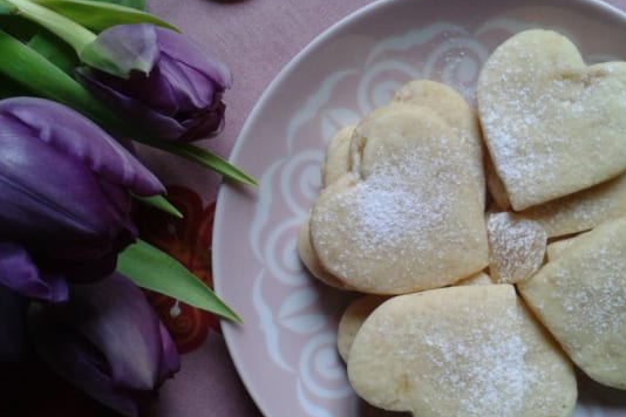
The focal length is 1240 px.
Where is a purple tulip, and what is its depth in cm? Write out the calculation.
Pixel: (157, 81)
Edge pixels: (87, 47), (224, 114)
Size in the image = sqrt((224 - 87)^2 + (114 - 47)^2) = 153 px
Real size: about 5.0 cm
Distance = focal length * real size / size in the image = 1240 * 5.0 / 153 = 40.5 cm
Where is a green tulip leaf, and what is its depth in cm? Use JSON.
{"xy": [97, 13], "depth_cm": 41.5}
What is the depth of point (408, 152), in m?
0.431
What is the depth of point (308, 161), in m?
0.462
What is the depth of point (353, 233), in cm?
43.1
